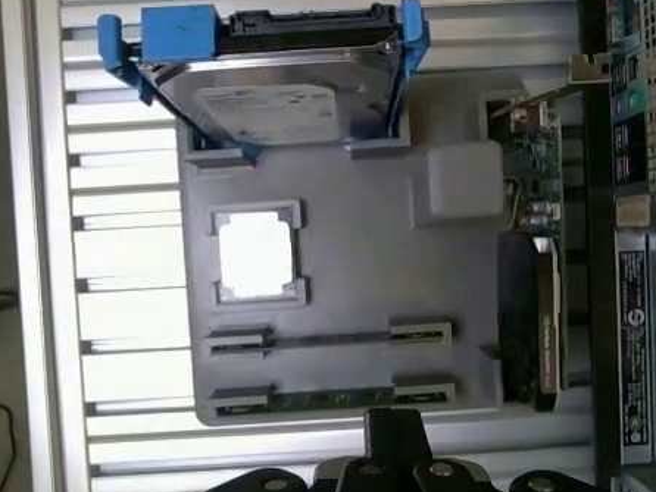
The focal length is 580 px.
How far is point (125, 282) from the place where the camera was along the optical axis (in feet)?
1.229

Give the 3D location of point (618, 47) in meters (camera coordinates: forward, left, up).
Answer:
(0.327, -0.168, 0.115)

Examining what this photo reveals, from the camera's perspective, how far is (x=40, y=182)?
38.0 cm

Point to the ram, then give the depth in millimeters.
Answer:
(321, 400), 358 millimeters

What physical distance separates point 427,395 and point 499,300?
7.1cm

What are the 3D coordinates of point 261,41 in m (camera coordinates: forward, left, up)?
(0.210, 0.024, 0.074)

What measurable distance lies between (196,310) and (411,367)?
138 mm

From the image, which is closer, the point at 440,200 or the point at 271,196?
the point at 440,200

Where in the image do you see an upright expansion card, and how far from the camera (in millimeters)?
(533, 316), 287 millimeters

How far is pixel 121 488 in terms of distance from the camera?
1.238 feet

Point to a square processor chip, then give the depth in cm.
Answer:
(256, 254), 34.6 cm

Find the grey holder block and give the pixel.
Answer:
(352, 272)

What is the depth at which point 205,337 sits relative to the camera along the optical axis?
361 millimetres

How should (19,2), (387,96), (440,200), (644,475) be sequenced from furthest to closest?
(19,2), (644,475), (387,96), (440,200)

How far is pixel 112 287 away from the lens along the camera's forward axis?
37.6 cm

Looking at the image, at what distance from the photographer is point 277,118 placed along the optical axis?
28.5 cm

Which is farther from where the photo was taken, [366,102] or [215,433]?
[215,433]

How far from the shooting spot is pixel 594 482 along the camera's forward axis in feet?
1.179

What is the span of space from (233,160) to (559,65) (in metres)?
0.215

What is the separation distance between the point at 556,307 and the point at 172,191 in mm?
238

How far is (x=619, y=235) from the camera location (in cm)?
34.2
